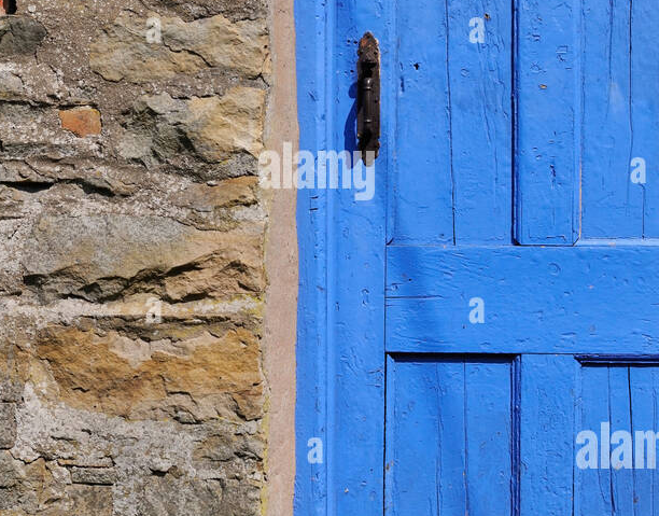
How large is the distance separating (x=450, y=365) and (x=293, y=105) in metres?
0.80

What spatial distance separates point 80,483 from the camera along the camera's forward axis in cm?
280

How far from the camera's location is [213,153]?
9.13ft

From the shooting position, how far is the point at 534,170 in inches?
120

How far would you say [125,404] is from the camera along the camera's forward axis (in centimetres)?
280

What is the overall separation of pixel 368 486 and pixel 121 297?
0.83m

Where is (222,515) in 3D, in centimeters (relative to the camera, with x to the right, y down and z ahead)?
(-25, 60, 277)

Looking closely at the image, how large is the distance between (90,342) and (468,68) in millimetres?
1201

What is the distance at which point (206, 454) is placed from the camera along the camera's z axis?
2.78 meters

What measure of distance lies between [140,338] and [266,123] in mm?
599

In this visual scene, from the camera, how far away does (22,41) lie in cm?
283

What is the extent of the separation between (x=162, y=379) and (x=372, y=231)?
69cm

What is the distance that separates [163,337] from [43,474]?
44 cm

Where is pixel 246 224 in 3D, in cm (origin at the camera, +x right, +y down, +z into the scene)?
(-20, -8, 278)

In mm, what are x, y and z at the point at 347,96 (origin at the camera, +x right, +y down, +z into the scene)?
(47, -430, 3102)

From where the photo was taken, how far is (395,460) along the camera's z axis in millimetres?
3088

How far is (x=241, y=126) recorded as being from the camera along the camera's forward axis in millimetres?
2782

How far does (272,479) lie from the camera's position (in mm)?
2851
